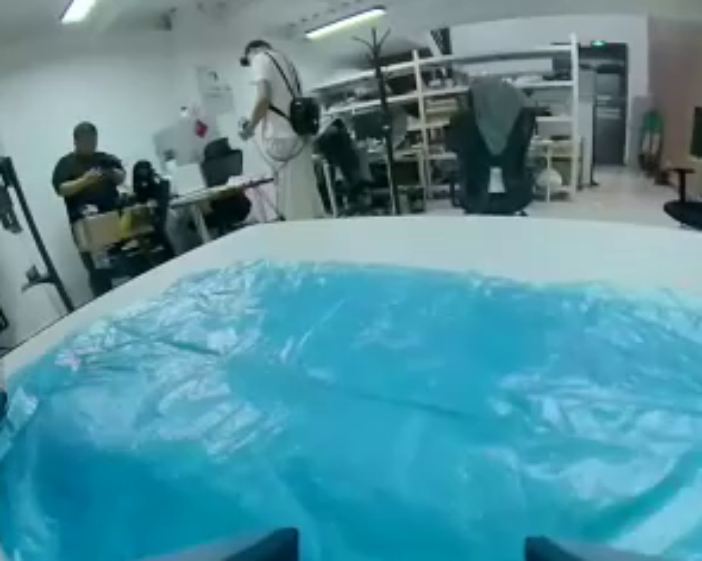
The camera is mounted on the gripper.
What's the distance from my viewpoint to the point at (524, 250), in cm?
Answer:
35.7 cm.
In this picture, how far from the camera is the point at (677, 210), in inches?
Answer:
66.9 in.
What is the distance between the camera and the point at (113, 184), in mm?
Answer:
2771 mm.
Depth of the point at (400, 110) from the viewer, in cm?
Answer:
477.0 cm.
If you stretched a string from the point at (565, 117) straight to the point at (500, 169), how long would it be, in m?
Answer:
2.554 m.
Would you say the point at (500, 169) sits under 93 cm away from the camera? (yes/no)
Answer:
No.
